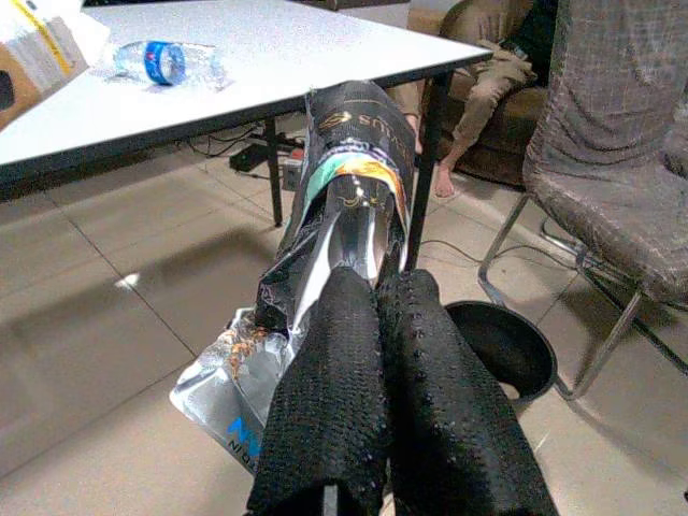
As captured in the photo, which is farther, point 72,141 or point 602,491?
point 602,491

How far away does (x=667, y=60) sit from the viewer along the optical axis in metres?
0.979

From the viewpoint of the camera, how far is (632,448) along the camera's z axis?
91.9cm

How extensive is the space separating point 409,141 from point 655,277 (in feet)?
2.667

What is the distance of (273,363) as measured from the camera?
0.103 m

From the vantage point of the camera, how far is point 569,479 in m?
0.867

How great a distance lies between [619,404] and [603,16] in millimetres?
850

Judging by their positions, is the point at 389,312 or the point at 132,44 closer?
the point at 389,312

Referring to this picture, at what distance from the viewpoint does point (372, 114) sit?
0.446 ft

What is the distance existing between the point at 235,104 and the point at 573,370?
100.0cm

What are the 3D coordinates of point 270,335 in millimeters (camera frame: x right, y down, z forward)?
(-18, 20, 108)

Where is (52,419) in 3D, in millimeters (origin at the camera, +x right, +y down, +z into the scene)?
(-609, 348, 912)

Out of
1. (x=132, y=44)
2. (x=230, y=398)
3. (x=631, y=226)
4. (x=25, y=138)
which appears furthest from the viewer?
(x=631, y=226)

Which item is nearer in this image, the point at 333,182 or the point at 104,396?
the point at 333,182

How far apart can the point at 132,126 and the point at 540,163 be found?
0.886 m

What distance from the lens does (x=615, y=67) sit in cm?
95.7

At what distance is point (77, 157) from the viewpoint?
398 mm

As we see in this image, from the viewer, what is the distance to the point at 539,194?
1.006m

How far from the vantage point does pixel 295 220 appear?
12.7 centimetres

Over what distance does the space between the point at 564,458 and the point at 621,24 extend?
91.9cm

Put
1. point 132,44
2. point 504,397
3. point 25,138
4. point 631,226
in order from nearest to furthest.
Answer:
point 504,397, point 25,138, point 132,44, point 631,226

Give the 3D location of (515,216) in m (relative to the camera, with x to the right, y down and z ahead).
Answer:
(0.448, -0.096, 1.140)

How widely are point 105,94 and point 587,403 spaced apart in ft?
3.634
